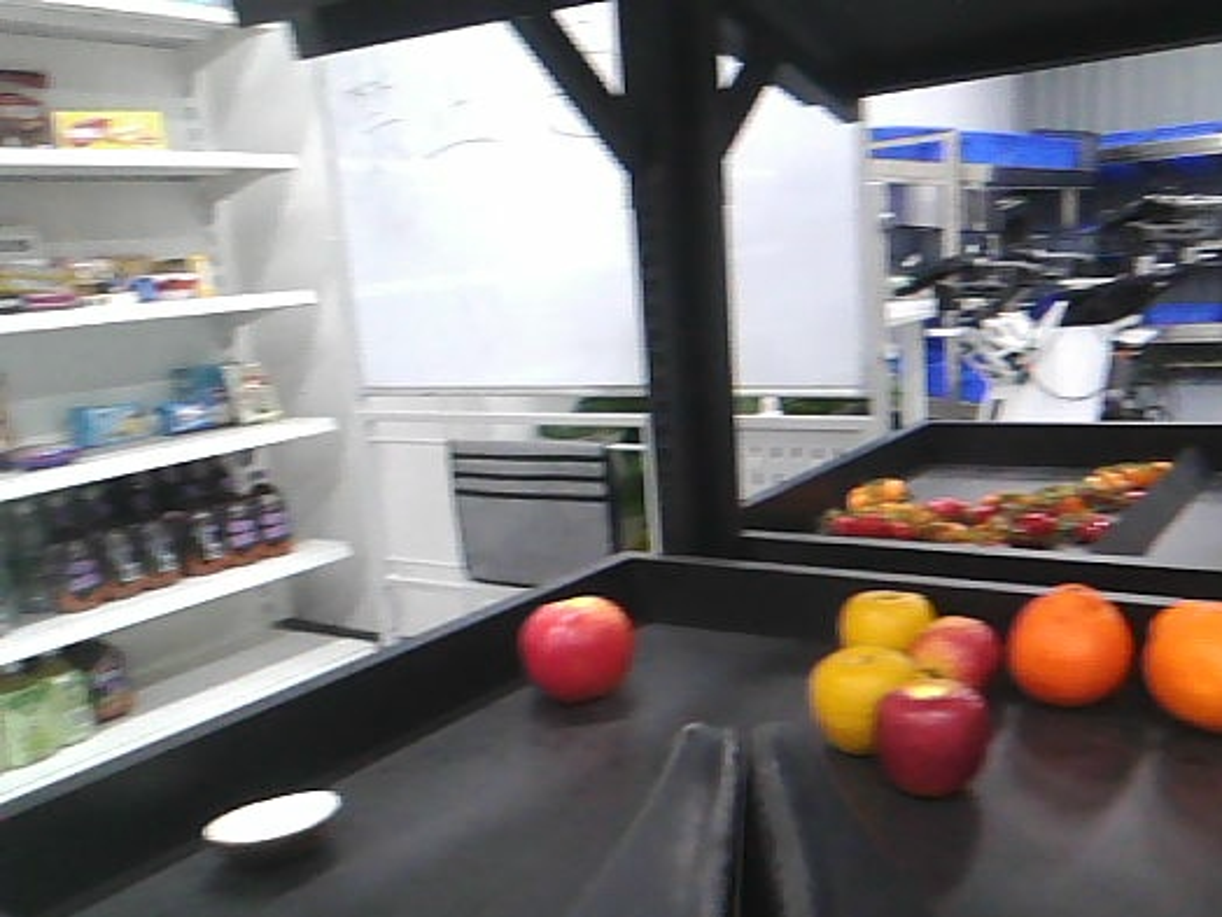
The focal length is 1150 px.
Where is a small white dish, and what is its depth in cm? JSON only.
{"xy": [269, 822], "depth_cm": 76.1}
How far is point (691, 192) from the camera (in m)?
1.155
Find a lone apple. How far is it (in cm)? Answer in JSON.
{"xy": [579, 645], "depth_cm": 97.6}
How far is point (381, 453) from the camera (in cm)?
261.7
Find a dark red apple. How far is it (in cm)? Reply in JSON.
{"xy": [931, 736], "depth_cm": 76.5}
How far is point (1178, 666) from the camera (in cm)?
84.5
